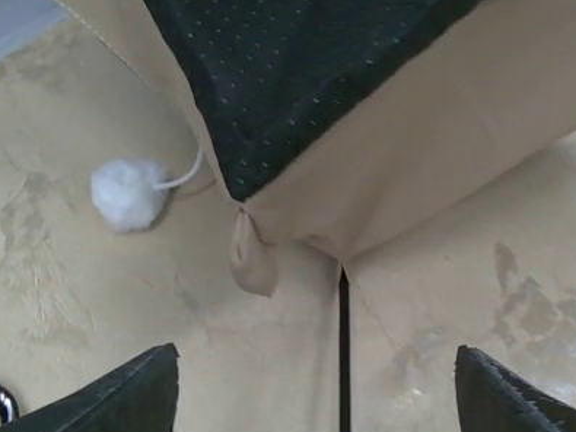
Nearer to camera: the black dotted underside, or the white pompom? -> It's the black dotted underside.
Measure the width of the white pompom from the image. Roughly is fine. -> Maybe 0.04 m.
